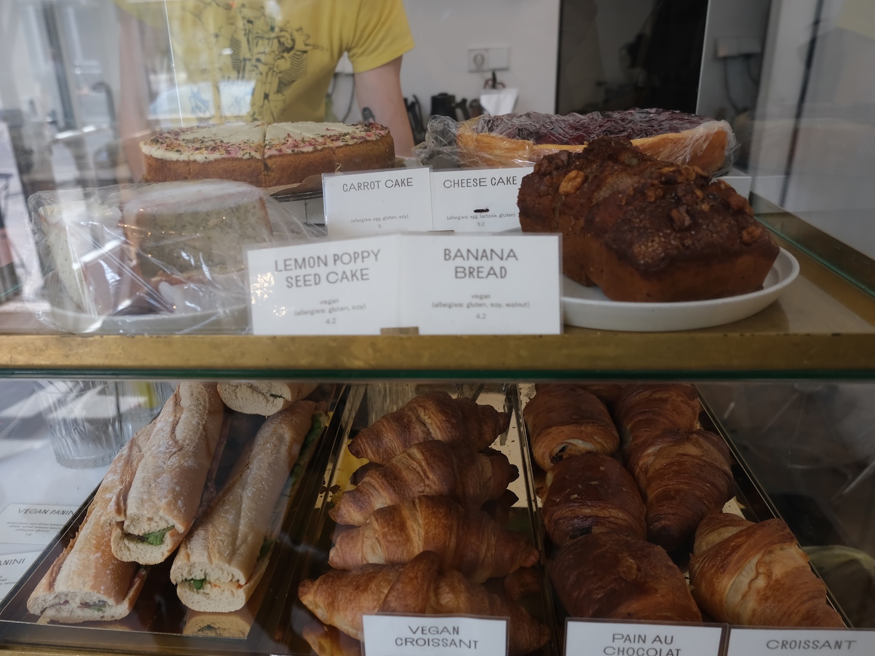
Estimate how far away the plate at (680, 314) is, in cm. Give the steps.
Endpoints: (562, 305), (798, 275)
Actual span ≈ 15.4 cm
Apparent span = √((798 - 562)² + (305 - 275)²) = 238 px
Focal length ≈ 760 px
Depth = focal length · actual span / apparent span = 760 · 15.4 / 238 = 49.2 cm
